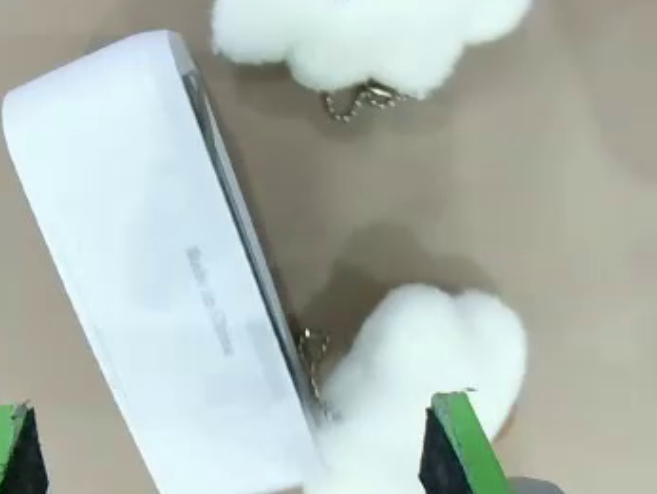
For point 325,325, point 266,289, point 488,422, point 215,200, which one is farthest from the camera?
point 325,325

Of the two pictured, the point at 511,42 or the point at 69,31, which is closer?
the point at 69,31

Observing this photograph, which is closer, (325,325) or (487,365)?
(487,365)

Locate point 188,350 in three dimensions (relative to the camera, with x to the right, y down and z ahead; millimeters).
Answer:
(-36, 27, 173)

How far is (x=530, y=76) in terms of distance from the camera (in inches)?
9.36

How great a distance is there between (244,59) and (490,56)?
91 millimetres

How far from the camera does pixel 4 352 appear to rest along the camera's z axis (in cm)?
24.1

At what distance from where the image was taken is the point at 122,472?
26.1cm

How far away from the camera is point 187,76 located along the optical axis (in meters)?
0.168

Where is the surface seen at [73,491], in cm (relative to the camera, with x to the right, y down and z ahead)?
(-10.4, 10.3, 26.2)

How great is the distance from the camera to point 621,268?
264mm

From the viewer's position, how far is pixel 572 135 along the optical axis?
24.6 centimetres

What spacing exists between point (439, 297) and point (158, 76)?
113mm

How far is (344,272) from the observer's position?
0.249 metres

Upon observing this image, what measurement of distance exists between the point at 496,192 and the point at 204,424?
0.135 metres

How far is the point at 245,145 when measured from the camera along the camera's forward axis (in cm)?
23.2

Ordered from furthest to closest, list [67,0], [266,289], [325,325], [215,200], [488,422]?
[325,325]
[488,422]
[67,0]
[266,289]
[215,200]

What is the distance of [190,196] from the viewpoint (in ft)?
0.534

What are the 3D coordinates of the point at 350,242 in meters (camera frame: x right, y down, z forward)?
(0.008, -0.002, 0.246)

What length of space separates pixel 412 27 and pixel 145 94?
0.263 feet

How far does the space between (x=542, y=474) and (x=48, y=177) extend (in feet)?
0.790

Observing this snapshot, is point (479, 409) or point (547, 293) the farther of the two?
point (547, 293)

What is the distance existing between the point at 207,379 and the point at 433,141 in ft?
0.386
